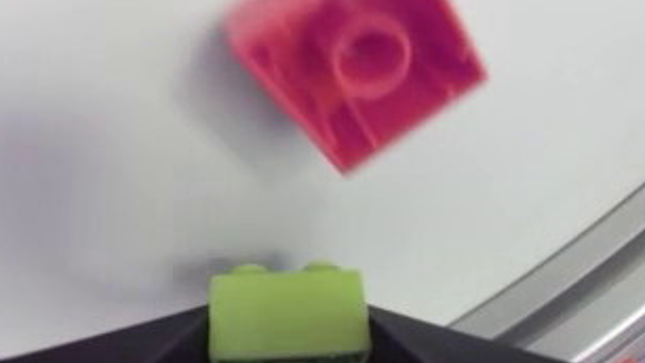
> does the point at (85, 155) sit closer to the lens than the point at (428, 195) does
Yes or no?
yes
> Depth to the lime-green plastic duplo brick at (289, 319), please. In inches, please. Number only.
3.6
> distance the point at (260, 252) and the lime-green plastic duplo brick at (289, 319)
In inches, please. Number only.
1.3
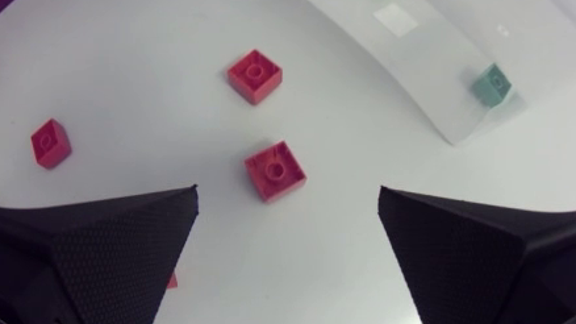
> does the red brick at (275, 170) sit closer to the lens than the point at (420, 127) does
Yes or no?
yes
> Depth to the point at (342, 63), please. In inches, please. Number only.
10.2
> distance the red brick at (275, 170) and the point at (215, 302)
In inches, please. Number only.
4.1
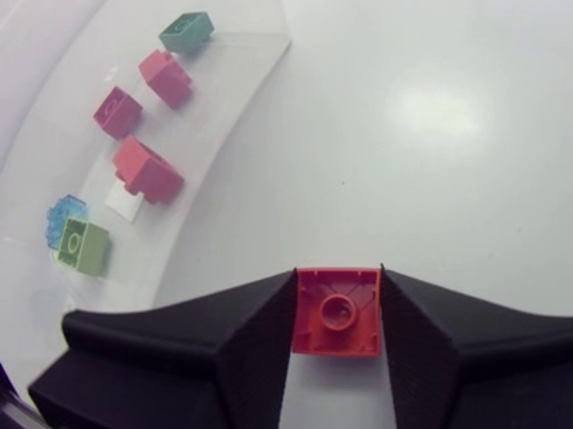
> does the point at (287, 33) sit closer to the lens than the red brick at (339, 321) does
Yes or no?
no
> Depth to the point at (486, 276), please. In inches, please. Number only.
4.4
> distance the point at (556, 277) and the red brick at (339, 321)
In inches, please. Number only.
3.7
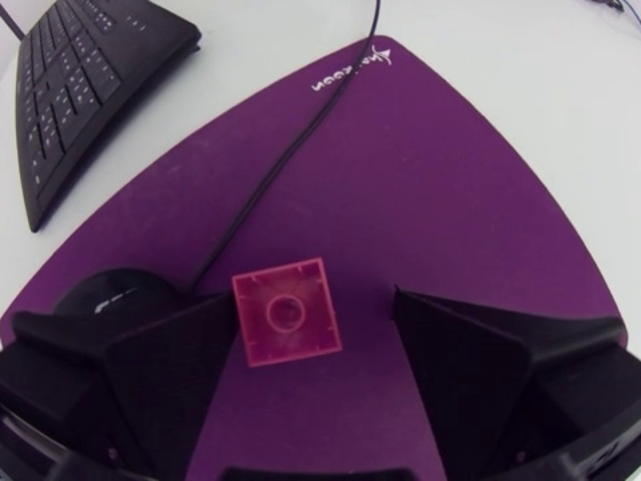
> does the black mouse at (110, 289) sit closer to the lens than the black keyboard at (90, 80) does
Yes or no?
yes
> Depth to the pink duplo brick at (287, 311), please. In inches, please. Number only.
4.0
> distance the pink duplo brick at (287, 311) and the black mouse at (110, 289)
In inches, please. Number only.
2.8
